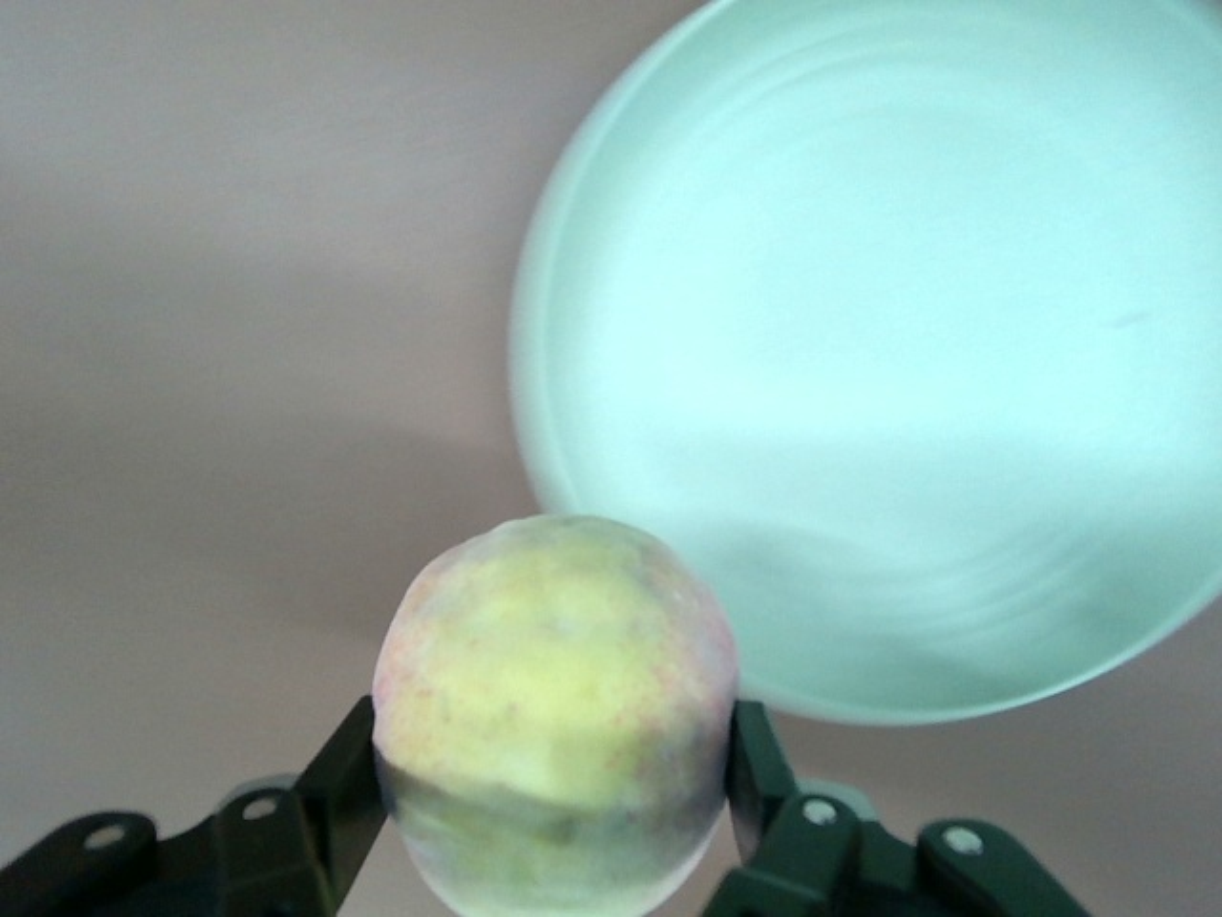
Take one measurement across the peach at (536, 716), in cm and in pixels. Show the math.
Physical size ≈ 6.5 cm
Edges: (375, 716), (730, 716)
Size in the image = 730 − 375 = 355 px
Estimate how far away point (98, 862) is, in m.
0.098
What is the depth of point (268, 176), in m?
0.252
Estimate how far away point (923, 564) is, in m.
0.246
